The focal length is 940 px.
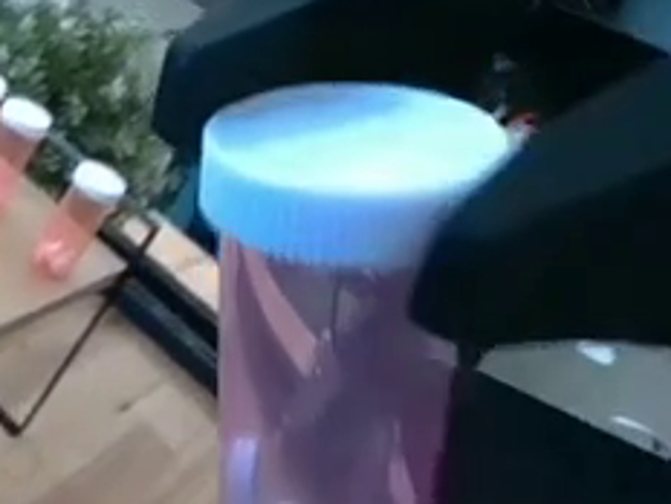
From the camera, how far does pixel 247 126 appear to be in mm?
95

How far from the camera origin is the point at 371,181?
0.288 feet

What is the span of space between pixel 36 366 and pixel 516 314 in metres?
0.605

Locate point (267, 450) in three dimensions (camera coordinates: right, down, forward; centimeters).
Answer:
(-0.7, 2.1, 10.0)

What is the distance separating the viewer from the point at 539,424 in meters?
0.093

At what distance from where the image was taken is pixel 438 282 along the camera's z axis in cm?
8.8

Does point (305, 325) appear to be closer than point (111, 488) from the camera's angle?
Yes

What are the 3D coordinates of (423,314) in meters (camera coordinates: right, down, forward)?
(0.008, 0.006, 0.090)

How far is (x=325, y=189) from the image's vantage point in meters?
0.086

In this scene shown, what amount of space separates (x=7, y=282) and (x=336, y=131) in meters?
0.388

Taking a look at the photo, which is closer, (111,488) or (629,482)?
(629,482)

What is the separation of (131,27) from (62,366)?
0.251 metres

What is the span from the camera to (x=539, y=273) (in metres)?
0.090

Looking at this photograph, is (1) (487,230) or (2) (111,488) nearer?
(1) (487,230)

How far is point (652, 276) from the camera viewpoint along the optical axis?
3.95 inches

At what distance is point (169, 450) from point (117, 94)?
255mm

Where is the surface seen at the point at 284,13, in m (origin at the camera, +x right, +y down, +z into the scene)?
(-0.006, -0.026, 0.103)

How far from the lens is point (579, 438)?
3.55 inches

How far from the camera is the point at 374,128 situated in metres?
0.097

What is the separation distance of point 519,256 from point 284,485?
1.39 inches
